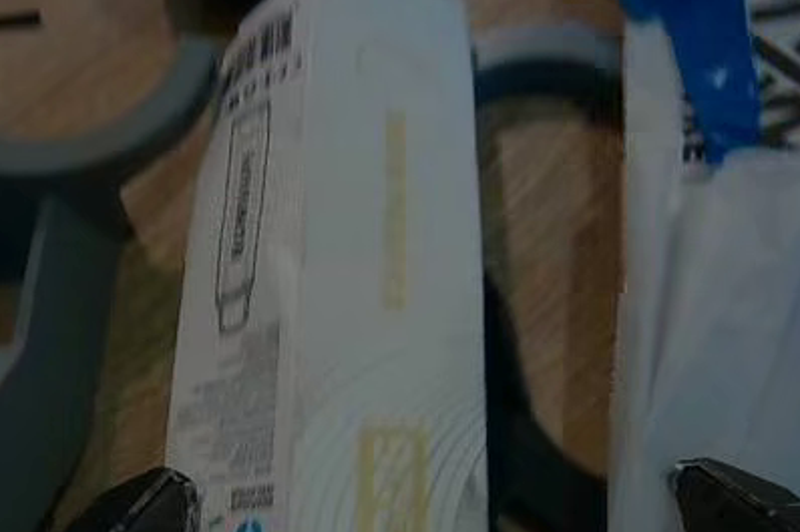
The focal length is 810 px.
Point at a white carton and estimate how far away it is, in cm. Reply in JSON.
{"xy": [332, 352], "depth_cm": 12.2}
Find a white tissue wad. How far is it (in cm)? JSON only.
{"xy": [752, 320], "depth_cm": 11.1}
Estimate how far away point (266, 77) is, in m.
0.152
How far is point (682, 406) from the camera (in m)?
0.111
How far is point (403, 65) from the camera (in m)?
0.150
